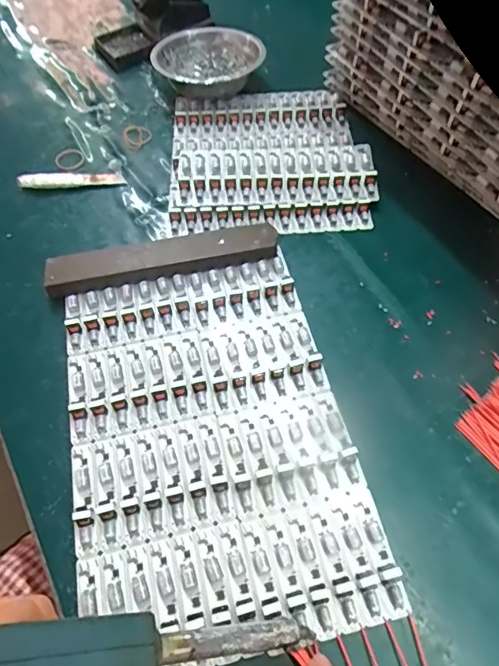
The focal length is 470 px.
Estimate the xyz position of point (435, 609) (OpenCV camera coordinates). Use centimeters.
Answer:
(11.2, 16.7, 28.2)

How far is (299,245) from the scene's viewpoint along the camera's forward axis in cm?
43.4

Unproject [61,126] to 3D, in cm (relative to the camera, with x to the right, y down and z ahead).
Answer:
(-21.9, -24.1, 54.5)

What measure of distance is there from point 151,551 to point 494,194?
40.7 centimetres

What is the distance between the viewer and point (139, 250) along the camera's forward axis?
1.366 ft

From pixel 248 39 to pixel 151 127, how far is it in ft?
0.541

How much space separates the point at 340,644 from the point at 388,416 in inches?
5.86

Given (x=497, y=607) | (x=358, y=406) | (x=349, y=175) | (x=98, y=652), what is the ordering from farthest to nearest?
(x=349, y=175), (x=358, y=406), (x=497, y=607), (x=98, y=652)

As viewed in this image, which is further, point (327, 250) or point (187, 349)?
point (327, 250)

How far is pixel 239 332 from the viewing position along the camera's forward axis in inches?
15.14

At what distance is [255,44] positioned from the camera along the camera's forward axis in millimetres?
541

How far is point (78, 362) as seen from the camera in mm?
370

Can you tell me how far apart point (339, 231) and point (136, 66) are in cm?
36.9

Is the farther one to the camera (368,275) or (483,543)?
(368,275)

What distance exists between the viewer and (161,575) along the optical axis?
290mm

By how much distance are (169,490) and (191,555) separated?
0.139ft

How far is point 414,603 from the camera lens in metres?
0.283

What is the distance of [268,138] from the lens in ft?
1.673

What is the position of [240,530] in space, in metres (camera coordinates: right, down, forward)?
(-0.006, 0.128, 0.303)

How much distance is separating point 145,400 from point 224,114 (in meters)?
0.350

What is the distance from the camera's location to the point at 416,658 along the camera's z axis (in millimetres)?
270

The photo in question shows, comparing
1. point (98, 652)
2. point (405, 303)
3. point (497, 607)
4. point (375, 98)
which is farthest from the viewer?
point (375, 98)

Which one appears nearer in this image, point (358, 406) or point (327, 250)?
point (358, 406)
